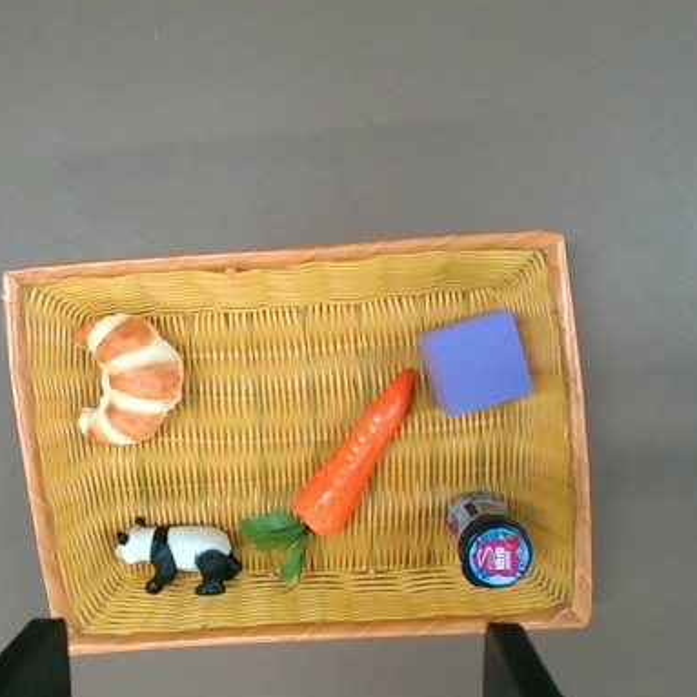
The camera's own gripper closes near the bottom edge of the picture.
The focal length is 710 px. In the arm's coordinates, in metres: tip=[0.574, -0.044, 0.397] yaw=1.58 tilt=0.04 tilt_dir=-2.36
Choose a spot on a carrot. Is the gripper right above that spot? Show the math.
Carrot: pixel (352, 463)
Spot straight below the gripper: (321, 445)
Offset right in the picture ≈ 0.024 m
Offset up in the picture ≈ -0.010 m
Picture right, in the arm's axes = (cos(yaw), sin(yaw)) = (cos(1.58), sin(1.58)) = (-0.009, 1.000)
Picture up, in the arm's axes = (-sin(yaw), cos(yaw)) = (-1.000, -0.009)
Move = offset right · picture right + offset up · picture up = 0.024 · (-0.009, 1.000) + (-0.010) · (-1.000, -0.009) = (0.010, 0.024) m
Target = tip + move = (0.574, -0.044) + (0.010, 0.024) = (0.584, -0.020) m
Length of the move = √(0.010² + 0.024²) = 0.026 m
Lined up (within 0.02 m)? 0.026 ≥ 0.02, so no
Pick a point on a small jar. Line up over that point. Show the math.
Small jar: pixel (492, 545)
Spot straight below the gripper: (321, 445)
Offset right in the picture ≈ 0.116 m
Offset up in the picture ≈ -0.059 m
Picture right, in the arm's axes = (cos(yaw), sin(yaw)) = (cos(1.58), sin(1.58)) = (-0.009, 1.000)
Picture up, in the arm's axes = (-sin(yaw), cos(yaw)) = (-1.000, -0.009)
Move = offset right · picture right + offset up · picture up = 0.116 · (-0.009, 1.000) + (-0.059) · (-1.000, -0.009) = (0.058, 0.117) m
Target = tip + move = (0.574, -0.044) + (0.058, 0.117) = (0.632, 0.073) m
Length of the move = √(0.058² + 0.117²) = 0.131 m
Lined up to begin with (within 0.02 m)? 0.131 ≥ 0.02, so no
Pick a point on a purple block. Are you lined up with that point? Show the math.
Purple block: pixel (475, 361)
Spot straight below the gripper: (321, 445)
Offset right in the picture ≈ 0.110 m
Offset up in the picture ≈ 0.065 m
Picture right, in the arm's axes = (cos(yaw), sin(yaw)) = (cos(1.58), sin(1.58)) = (-0.009, 1.000)
Picture up, in the arm's axes = (-sin(yaw), cos(yaw)) = (-1.000, -0.009)
Move = offset right · picture right + offset up · picture up = 0.110 · (-0.009, 1.000) + 0.065 · (-1.000, -0.009) = (-0.066, 0.109) m
Target = tip + move = (0.574, -0.044) + (-0.066, 0.109) = (0.508, 0.065) m
Length of the move = √((-0.066)² + 0.109²) = 0.127 m
Lined up (within 0.02 m)? 0.127 ≥ 0.02, so no
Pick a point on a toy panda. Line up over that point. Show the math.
Toy panda: pixel (179, 554)
Spot straight below the gripper: (321, 445)
Offset right in the picture ≈ -0.109 m
Offset up in the picture ≈ -0.079 m
Picture right, in the arm's axes = (cos(yaw), sin(yaw)) = (cos(1.58), sin(1.58)) = (-0.009, 1.000)
Picture up, in the arm's axes = (-sin(yaw), cos(yaw)) = (-1.000, -0.009)
Move = offset right · picture right + offset up · picture up = -0.109 · (-0.009, 1.000) + (-0.079) · (-1.000, -0.009) = (0.080, -0.108) m
Target = tip + move = (0.574, -0.044) + (0.080, -0.108) = (0.654, -0.152) m
Length of the move = √(0.080² + (-0.108)²) = 0.134 m
Lined up to begin with (within 0.02 m)? 0.134 ≥ 0.02, so no
